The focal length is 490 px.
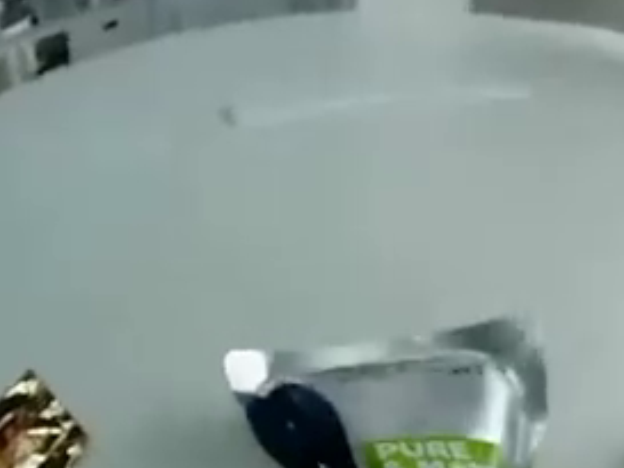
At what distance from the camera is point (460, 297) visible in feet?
0.657

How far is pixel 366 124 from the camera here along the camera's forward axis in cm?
37.2

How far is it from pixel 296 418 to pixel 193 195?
0.651 feet

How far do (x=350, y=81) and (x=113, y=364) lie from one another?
0.375 m

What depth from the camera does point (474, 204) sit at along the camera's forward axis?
266mm

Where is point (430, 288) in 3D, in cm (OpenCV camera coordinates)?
(5.2, 2.4, 20.7)

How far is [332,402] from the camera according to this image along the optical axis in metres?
0.126

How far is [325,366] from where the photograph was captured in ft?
0.460

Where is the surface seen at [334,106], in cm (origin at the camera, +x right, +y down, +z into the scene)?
(1.5, -11.1, 41.3)

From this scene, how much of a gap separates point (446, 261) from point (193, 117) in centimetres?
28.8

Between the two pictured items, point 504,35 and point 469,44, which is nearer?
point 469,44

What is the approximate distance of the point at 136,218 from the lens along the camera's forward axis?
28.4 cm

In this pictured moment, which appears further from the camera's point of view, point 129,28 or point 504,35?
point 129,28

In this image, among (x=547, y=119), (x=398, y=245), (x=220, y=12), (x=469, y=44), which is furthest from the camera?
(x=220, y=12)

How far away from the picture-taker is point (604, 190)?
0.932ft

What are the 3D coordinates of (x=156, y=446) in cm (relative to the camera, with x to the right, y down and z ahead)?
(-5.8, 6.9, 15.3)

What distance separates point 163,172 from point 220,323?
0.553 feet

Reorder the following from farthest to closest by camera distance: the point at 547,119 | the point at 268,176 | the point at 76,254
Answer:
the point at 547,119, the point at 268,176, the point at 76,254

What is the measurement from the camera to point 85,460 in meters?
0.150

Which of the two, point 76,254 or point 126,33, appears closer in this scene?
point 76,254

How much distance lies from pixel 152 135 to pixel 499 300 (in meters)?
0.318

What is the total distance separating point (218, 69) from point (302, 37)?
0.613 ft

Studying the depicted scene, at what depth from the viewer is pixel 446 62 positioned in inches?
21.68
